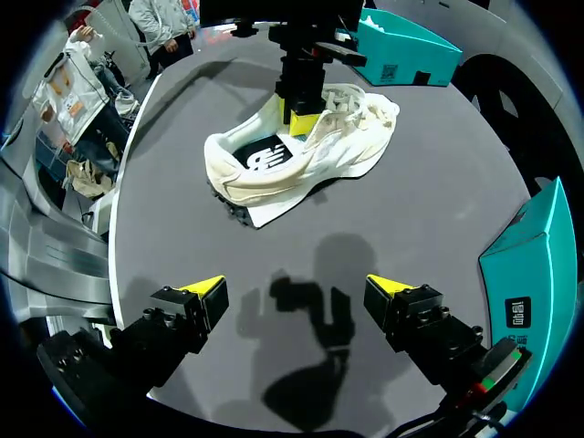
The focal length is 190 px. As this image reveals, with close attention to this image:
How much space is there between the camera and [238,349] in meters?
0.188

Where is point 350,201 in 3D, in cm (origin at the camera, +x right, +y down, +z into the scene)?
(7.2, -1.2, 24.8)

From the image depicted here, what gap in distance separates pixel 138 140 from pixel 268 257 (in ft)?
1.534

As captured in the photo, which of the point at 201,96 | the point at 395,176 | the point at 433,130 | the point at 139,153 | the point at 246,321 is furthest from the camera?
the point at 201,96

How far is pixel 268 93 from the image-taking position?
1.147 ft

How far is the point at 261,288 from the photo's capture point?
0.709 feet

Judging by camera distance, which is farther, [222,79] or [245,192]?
[222,79]

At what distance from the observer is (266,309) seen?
0.206m

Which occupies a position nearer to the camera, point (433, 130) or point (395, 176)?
point (395, 176)

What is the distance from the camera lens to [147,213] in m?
0.271

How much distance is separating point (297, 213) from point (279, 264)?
0.224 feet

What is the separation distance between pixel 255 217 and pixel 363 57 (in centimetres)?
20.8

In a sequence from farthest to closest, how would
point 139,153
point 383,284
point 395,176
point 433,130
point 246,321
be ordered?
point 139,153 → point 433,130 → point 395,176 → point 246,321 → point 383,284

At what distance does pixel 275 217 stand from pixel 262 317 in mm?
126

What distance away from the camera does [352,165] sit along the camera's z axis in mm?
242

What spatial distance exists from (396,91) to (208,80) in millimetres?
487

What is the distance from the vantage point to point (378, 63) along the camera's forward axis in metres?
0.289

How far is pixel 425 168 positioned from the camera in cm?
25.8

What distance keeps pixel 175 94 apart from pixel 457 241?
0.739m

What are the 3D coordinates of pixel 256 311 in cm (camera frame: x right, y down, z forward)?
(-4.7, 12.2, 20.6)

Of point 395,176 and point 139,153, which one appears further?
point 139,153

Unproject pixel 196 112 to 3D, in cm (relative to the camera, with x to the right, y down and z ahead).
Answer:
(-22.4, -21.9, 35.5)

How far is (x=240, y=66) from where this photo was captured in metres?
0.423
